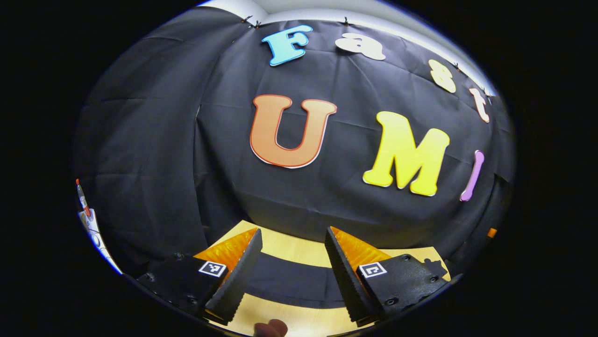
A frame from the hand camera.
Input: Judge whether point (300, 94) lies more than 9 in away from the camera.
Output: Yes.
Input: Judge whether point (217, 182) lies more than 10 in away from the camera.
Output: Yes.
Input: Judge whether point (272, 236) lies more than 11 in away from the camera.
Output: Yes.
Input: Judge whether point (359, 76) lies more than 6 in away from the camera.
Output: Yes.
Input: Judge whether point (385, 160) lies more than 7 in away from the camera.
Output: Yes.
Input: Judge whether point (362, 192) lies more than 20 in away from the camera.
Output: No.
